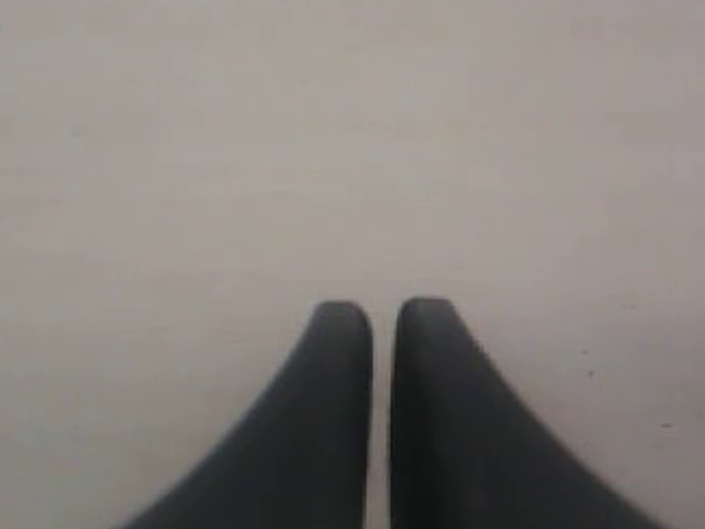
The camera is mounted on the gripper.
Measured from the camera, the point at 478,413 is 91 mm away.
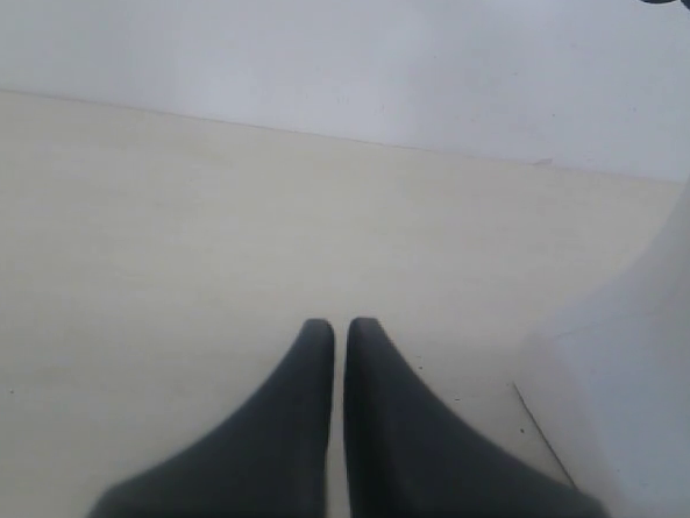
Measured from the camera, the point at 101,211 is 464 mm away.
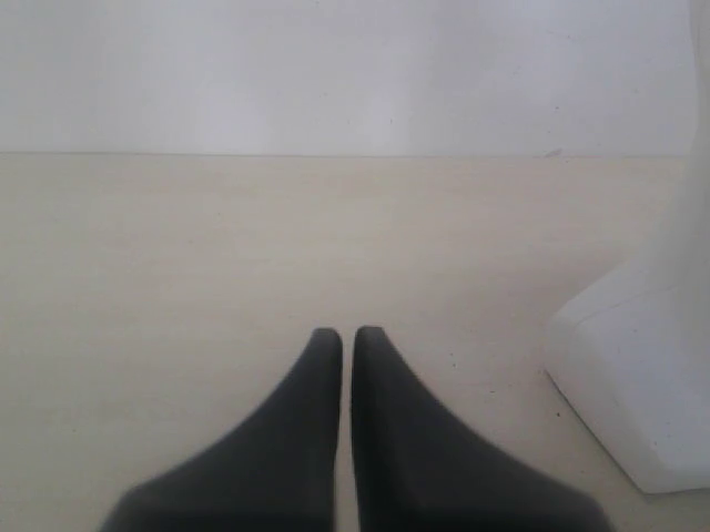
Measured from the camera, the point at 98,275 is 439 mm away.
